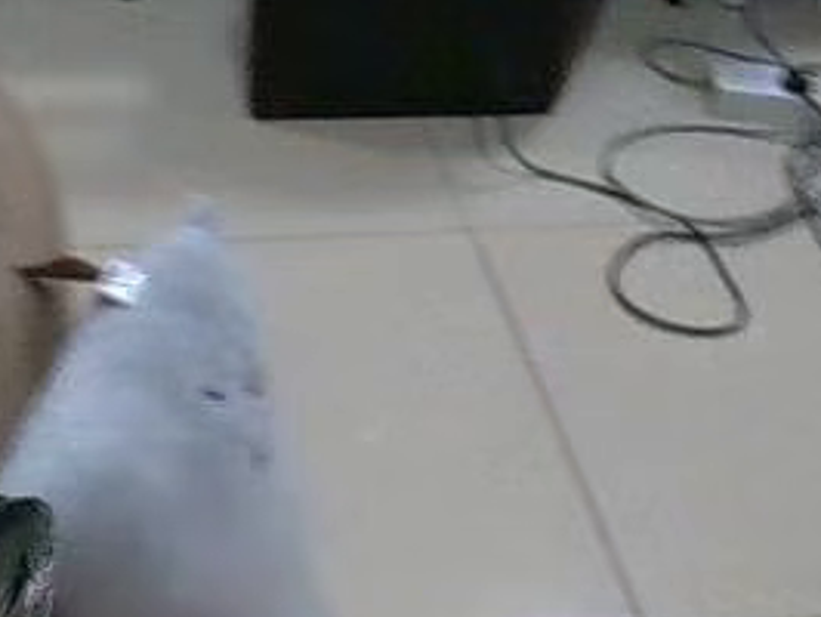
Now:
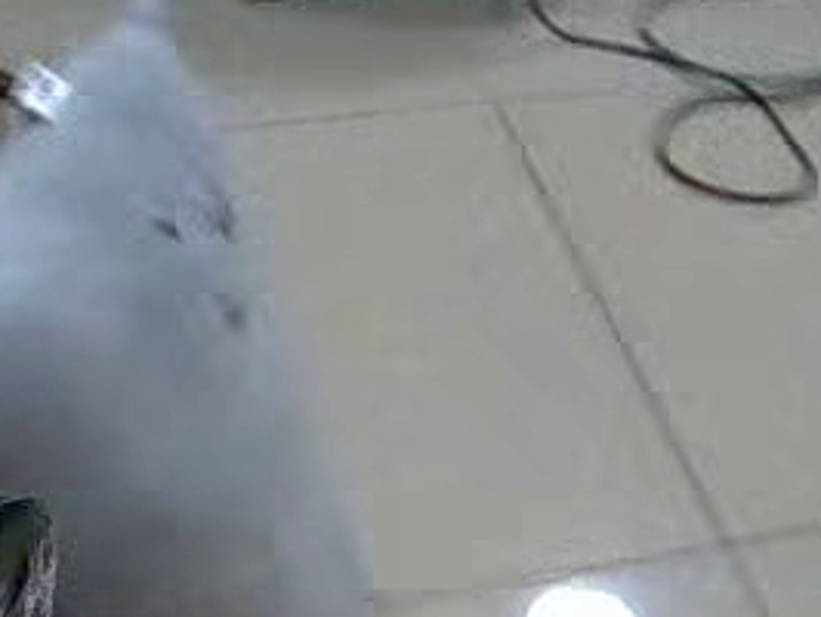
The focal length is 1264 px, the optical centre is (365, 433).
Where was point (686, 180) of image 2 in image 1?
[635, 311]
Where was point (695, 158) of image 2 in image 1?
[644, 291]
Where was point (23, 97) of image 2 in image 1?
[107, 286]
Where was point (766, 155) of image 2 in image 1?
[706, 291]
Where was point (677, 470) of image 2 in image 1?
[612, 574]
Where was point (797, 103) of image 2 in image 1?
[736, 244]
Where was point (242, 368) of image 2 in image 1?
[263, 501]
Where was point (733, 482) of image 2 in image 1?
[659, 587]
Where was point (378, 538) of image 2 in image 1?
out of view
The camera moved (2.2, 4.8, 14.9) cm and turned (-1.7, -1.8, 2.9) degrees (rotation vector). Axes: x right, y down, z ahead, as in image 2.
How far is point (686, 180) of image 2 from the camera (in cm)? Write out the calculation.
Same point in image 1: (635, 311)
Lens distortion: small
With the camera's turn undone = (635, 311) rotated by (1.7, 1.8, -2.9) degrees = (670, 257)
Parallax in y = 257 - 180 = 77 px
Pixels from centre = 257 - 433 = -176 px
Depth = (focal length · move down - pixels from centre · move ahead) / parallax = (1264 · 4.8 - (-176) · 14.9) / 77 = (6067.2 - (-2622.4)) / 77 = 8689.6 / 77 = 112.9 cm
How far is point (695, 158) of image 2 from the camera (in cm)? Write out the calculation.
Same point in image 1: (644, 291)
Lens distortion: small
With the camera's turn undone = (644, 291) rotated by (1.7, 1.8, -2.9) degrees = (679, 237)
Parallax in y = 237 - 158 = 79 px
Pixels from centre = 237 - 433 = -196 px
Depth = (focal length · move down - pixels from centre · move ahead) / parallax = (1264 · 4.8 - (-196) · 14.9) / 79 = (6067.2 - (-2920.4)) / 79 = 8987.6 / 79 = 113.8 cm
